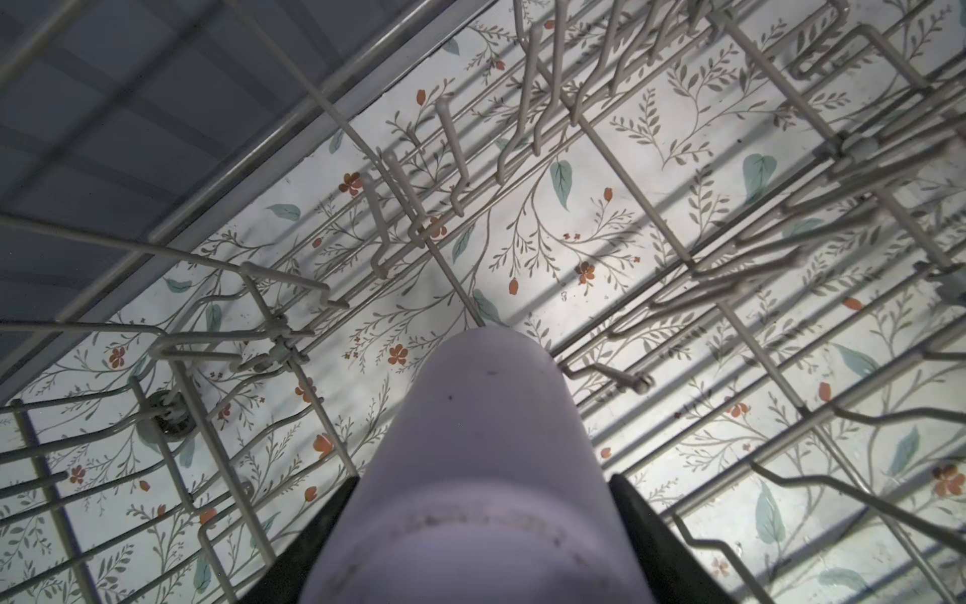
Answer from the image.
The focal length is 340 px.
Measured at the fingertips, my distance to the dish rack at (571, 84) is 24.4 centimetres.
